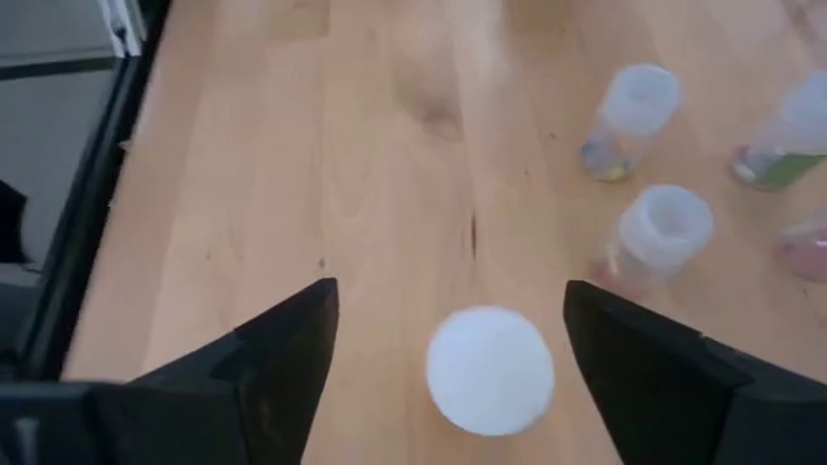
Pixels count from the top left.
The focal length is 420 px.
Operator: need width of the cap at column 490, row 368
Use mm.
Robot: The cap at column 490, row 368: about 45 millimeters.
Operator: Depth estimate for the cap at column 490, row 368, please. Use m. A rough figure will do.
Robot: I'd estimate 0.15 meters.
